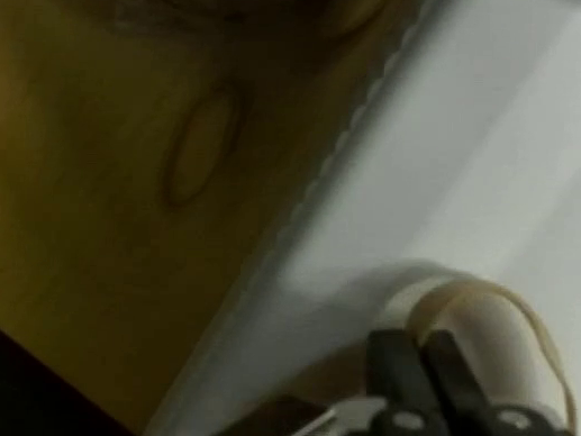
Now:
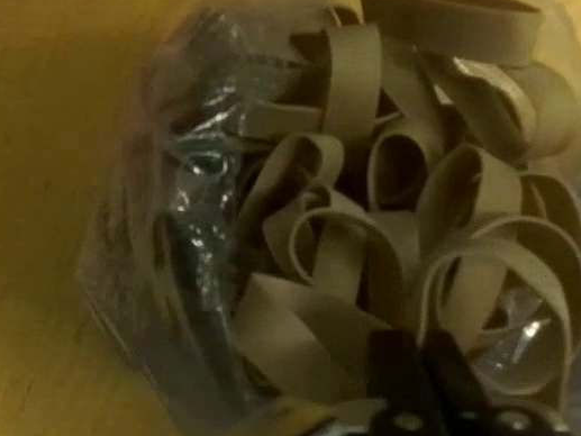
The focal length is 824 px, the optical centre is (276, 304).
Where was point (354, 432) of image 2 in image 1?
on the gripper
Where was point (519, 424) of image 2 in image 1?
on the gripper
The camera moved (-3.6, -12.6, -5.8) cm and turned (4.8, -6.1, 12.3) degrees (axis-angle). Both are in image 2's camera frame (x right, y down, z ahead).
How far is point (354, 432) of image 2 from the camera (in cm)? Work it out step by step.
In image 1: it moves with the camera, so can't triangulate
Estimated depth ≈ 12.5 cm
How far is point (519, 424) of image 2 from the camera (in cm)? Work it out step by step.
In image 1: it moves with the camera, so can't triangulate
Estimated depth ≈ 12.8 cm
